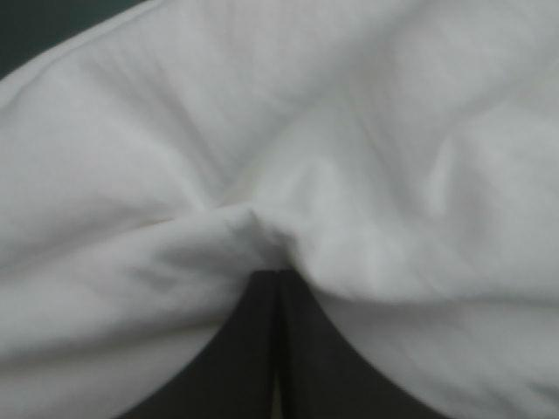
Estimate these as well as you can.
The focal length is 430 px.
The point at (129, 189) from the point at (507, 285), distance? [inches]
roughly 4.1 in

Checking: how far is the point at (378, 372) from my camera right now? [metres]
roughly 0.072 m

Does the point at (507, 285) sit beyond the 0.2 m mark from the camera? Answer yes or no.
no

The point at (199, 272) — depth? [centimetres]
roughly 11.8 cm

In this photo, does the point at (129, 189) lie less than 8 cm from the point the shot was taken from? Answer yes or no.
no

